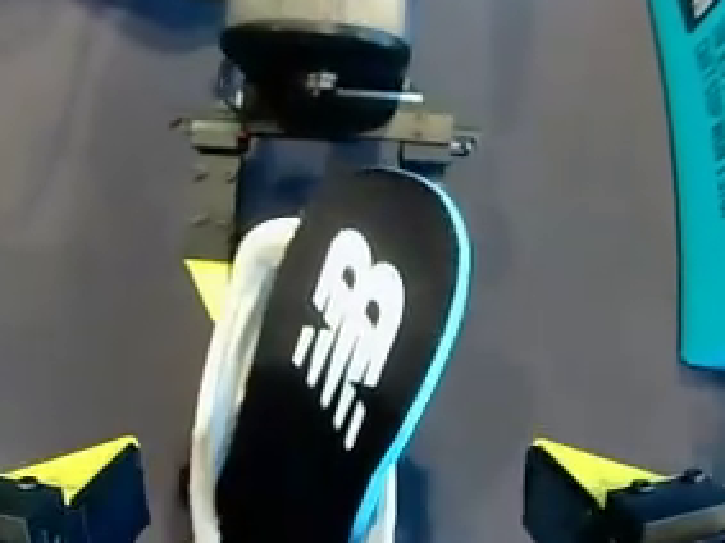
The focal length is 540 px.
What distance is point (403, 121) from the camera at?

219 millimetres

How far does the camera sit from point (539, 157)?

325 millimetres

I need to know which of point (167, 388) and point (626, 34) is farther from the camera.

point (626, 34)

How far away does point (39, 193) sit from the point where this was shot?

287 millimetres

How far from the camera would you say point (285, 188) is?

303 millimetres

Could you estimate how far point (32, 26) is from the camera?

317 millimetres

